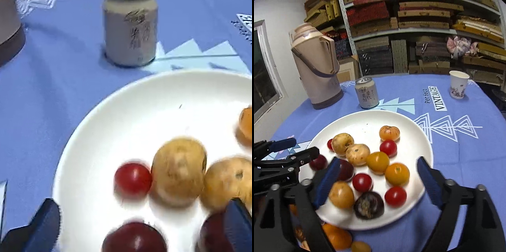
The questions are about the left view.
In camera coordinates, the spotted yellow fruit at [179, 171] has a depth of 6.8 inches.
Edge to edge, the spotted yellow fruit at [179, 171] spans 1.4 inches.
